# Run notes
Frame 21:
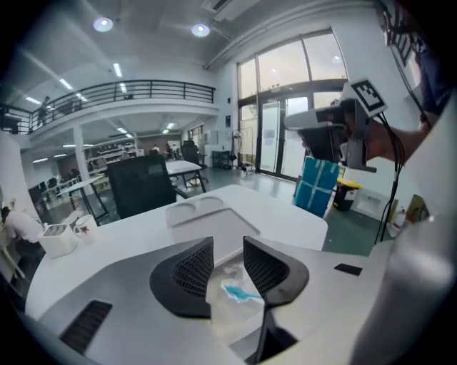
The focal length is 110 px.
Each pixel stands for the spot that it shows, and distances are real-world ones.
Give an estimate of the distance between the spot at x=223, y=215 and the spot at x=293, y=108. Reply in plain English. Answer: Somewhere around 336 cm.
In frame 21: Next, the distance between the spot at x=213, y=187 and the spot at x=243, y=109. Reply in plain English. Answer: Roughly 306 cm.
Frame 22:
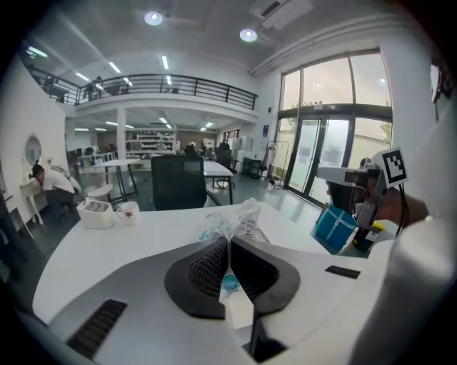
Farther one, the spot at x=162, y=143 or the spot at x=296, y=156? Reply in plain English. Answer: The spot at x=162, y=143 is further away.
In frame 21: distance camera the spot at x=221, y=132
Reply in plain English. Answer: It's 417 cm away.
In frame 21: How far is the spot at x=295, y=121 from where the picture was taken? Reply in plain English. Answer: Looks like 16 cm.
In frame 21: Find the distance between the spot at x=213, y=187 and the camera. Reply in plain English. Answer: The spot at x=213, y=187 sits about 265 cm away.
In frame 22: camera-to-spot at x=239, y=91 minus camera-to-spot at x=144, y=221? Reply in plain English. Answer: 321 cm more distance.
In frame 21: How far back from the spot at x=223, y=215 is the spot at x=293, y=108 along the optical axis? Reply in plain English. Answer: The spot at x=293, y=108 is 193 cm farther back.
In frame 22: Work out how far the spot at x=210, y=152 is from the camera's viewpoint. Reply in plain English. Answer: It's roughly 515 cm from the lens.
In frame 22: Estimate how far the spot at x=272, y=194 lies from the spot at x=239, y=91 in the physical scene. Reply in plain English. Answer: About 428 cm apart.
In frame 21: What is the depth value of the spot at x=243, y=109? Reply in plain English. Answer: The camera is 344 cm from the spot at x=243, y=109.
